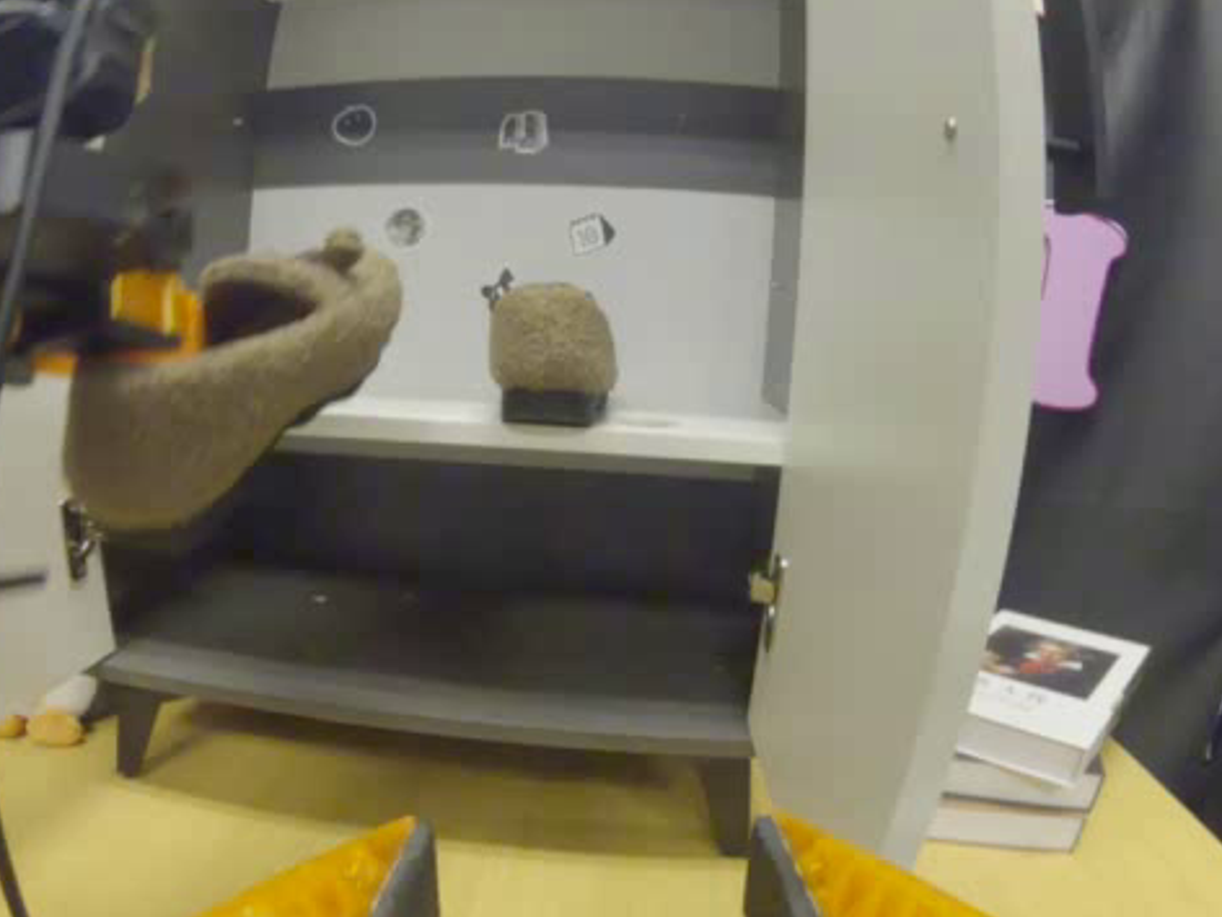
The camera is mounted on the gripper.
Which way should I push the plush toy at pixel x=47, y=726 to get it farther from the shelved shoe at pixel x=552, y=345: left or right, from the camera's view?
left

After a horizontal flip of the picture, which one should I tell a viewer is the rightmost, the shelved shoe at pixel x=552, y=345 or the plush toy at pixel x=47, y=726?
the plush toy

